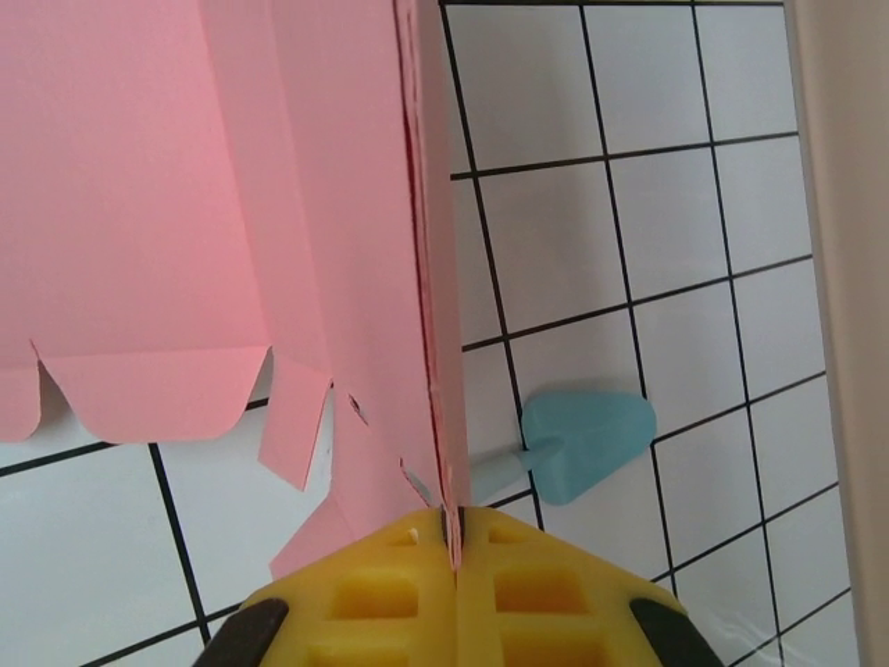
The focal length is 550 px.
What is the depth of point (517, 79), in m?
0.34
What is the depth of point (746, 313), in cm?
42.1
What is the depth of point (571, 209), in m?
0.35
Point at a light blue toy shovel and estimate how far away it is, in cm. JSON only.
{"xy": [589, 442], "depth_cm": 34.1}
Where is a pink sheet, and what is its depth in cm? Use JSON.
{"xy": [209, 210], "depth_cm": 21.9}
